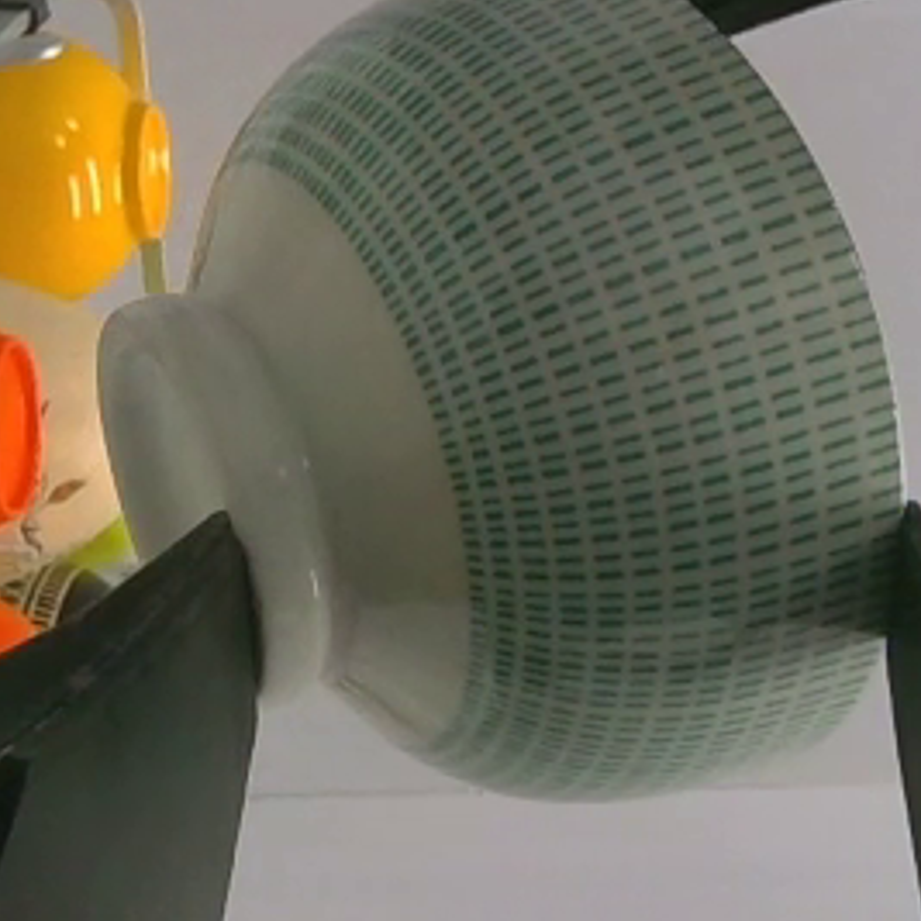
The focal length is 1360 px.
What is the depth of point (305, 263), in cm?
13.9
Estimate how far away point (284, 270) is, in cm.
14.1
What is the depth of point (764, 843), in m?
0.893
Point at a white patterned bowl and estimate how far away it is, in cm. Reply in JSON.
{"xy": [512, 363], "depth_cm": 12.9}
